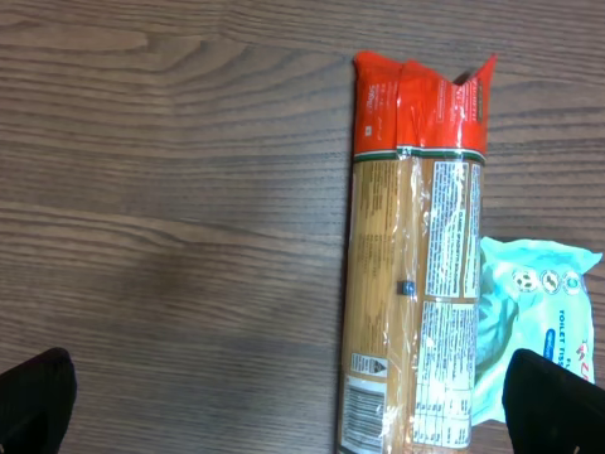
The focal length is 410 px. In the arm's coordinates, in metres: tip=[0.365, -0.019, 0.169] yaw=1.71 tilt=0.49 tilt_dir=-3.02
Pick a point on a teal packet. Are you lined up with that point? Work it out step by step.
Teal packet: at (535, 309)
Where the gripper would land: (279, 286)
Offset right in the image ≈ 0.152 m
Offset up in the image ≈ -0.008 m
Image right, in the arm's axes = (cos(yaw), sin(yaw)) = (cos(1.71), sin(1.71)) = (-0.139, 0.990)
Image up, in the arm's axes = (-sin(yaw), cos(yaw)) = (-0.990, -0.139)
Move = offset right · image right + offset up · image up = 0.152 · (-0.139, 0.990) + (-0.008) · (-0.990, -0.139) = (-0.013, 0.152) m
Goal = tip + move = (0.365, -0.019) + (-0.013, 0.152) = (0.352, 0.133) m
Distance to move = √((-0.013)² + 0.152²) = 0.153 m
Lined up (within 0.02 m)? 0.153 ≥ 0.02, so no
